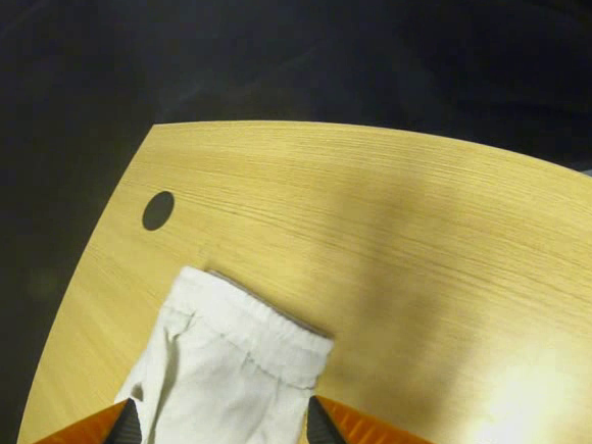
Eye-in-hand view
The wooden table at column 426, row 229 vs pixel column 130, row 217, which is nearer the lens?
The wooden table at column 426, row 229
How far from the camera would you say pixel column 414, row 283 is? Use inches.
Approx. 8.3 in
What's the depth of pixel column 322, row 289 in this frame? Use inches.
Approx. 9.3 in
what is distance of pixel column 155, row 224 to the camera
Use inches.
Approx. 14.2 in
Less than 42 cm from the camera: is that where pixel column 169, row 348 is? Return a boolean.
True
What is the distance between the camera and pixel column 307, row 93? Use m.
Approx. 0.571 m
